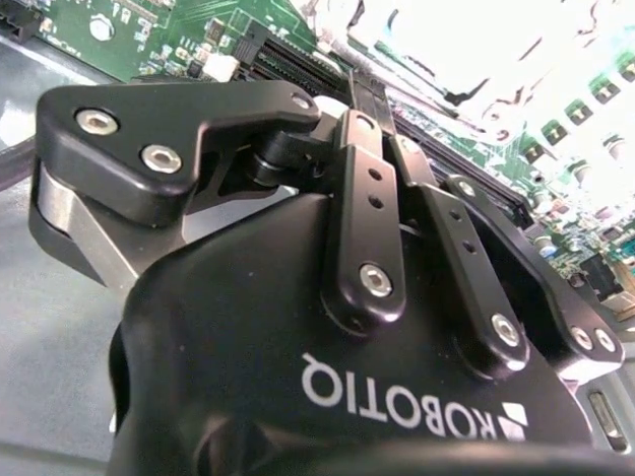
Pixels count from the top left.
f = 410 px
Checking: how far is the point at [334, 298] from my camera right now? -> 6.3 cm.
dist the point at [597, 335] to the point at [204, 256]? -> 8.3 cm.
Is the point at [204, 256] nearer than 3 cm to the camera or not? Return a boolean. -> False
